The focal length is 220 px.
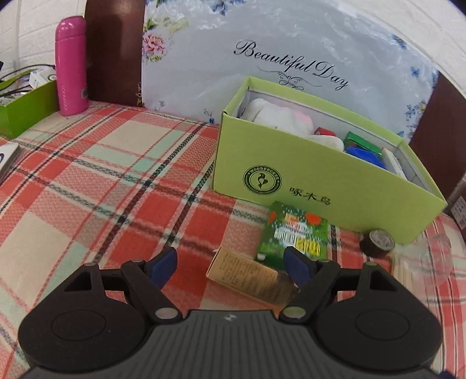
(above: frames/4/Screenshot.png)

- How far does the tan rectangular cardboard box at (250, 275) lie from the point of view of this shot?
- Maybe 14.4 centimeters.
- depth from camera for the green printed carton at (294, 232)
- Maybe 18.3 centimeters.
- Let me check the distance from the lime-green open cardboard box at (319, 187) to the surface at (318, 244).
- Somewhere around 5.3 centimeters.
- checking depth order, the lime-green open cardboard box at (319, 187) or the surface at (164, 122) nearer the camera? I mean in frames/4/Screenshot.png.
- the lime-green open cardboard box at (319, 187)
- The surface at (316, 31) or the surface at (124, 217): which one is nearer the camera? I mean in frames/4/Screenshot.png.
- The surface at (124, 217) sits closer.
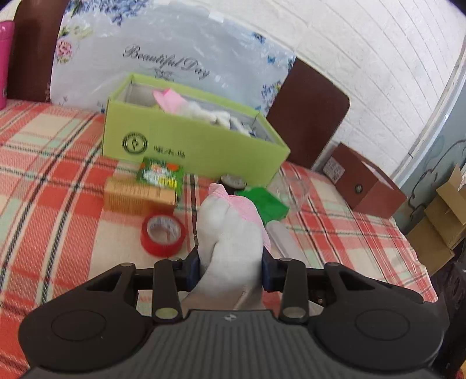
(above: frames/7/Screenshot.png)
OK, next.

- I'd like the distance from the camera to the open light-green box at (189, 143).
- Around 28.6 centimeters.
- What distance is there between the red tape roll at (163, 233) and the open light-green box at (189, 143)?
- Straight line: 13.1 centimeters.
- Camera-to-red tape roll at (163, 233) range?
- About 21.9 centimeters from the camera.
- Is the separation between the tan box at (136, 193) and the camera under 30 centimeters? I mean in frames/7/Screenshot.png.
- yep
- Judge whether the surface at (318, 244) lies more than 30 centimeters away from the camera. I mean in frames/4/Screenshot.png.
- nope
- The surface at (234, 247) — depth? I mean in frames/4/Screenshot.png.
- Looks like 18.5 centimeters.
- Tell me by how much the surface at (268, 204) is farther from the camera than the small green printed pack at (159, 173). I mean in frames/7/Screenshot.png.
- It's 4.0 centimeters farther away.
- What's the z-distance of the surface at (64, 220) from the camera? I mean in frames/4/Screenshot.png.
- 16.4 centimeters from the camera.
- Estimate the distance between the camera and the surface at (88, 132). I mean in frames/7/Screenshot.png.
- It's 29.1 centimeters away.
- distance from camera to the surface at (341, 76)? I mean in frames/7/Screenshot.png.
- Estimated at 43.6 centimeters.
